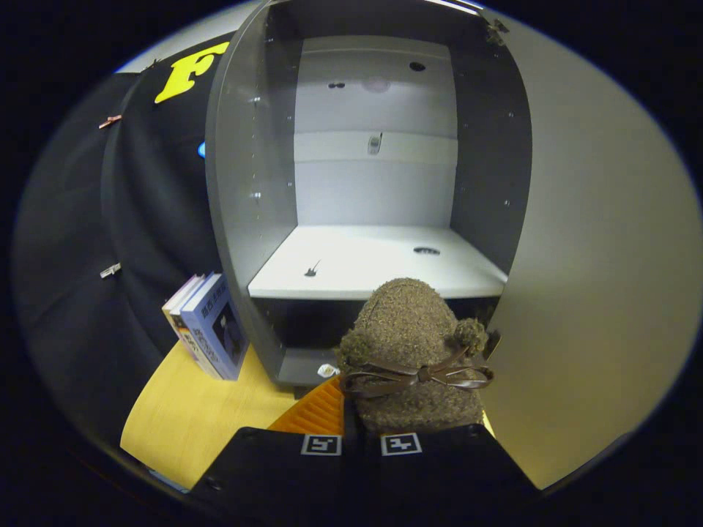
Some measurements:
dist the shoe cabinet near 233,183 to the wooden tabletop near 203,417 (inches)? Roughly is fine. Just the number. 20
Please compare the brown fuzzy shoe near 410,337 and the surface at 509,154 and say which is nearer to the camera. brown fuzzy shoe near 410,337
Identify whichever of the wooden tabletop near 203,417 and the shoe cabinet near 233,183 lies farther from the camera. wooden tabletop
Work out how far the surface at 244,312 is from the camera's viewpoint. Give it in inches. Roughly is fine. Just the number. 10
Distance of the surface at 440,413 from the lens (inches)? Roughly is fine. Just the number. 3
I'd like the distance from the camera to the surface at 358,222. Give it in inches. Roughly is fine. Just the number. 21
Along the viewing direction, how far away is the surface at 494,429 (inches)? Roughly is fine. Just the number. 9
